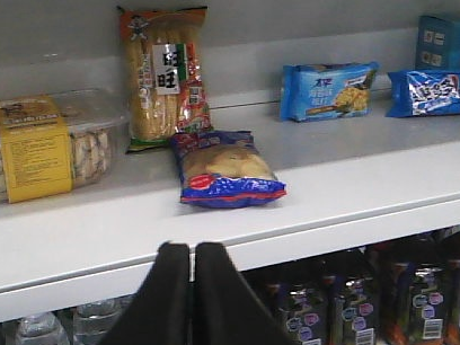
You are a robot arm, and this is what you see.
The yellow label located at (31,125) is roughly 0.074 metres across.
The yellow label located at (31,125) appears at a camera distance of 0.629 metres.
